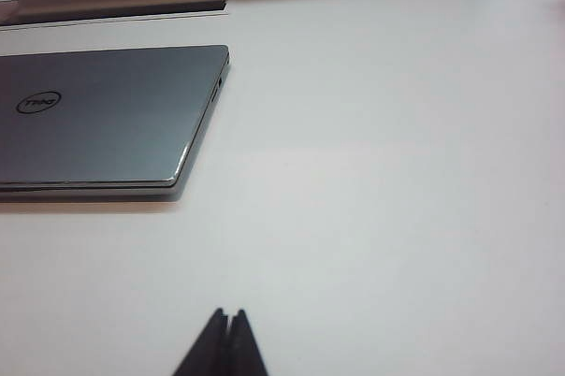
Moving sideways, through which edge could the oval logo leave the frame after the shorter trip: right or left?
left
Turning the image 90 degrees counterclockwise, in which half would the oval logo land, top or bottom?
bottom
